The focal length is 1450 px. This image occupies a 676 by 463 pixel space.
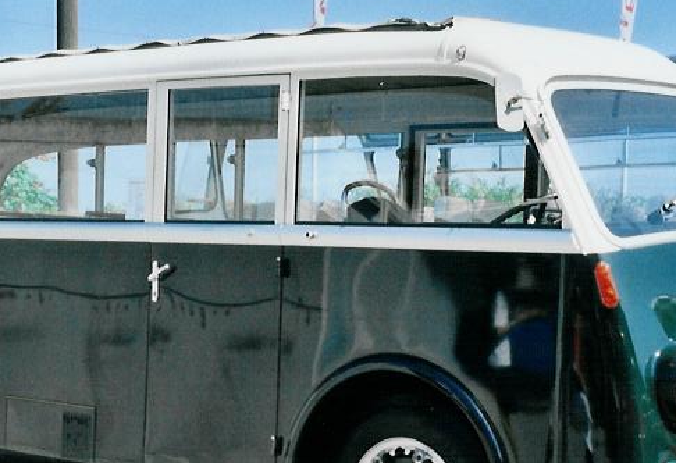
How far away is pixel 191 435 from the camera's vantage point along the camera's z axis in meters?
6.57

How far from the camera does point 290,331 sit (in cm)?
627

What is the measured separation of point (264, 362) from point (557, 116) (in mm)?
1670

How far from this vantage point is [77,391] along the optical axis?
23.1ft

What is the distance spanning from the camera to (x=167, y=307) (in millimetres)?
6731

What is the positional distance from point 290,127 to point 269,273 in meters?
0.65

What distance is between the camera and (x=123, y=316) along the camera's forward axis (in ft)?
22.7

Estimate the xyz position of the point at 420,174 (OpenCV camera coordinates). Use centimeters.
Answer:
(35, -24, 619)

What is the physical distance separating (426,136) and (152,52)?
158cm

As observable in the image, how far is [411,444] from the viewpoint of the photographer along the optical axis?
5.84m

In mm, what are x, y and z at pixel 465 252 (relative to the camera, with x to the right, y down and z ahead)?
(503, 83, 5738)

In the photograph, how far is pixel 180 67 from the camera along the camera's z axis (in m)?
6.82

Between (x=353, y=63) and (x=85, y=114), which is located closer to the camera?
(x=353, y=63)

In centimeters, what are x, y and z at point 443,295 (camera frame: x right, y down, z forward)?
(42, 26, 578)

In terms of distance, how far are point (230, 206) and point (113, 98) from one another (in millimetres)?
1003

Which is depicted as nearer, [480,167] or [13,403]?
[480,167]

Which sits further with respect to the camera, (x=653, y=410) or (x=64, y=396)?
(x=64, y=396)

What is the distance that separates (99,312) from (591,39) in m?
2.65

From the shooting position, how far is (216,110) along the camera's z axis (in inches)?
264

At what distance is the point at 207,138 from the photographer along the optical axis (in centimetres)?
670

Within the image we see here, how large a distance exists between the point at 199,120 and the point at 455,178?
4.35 ft
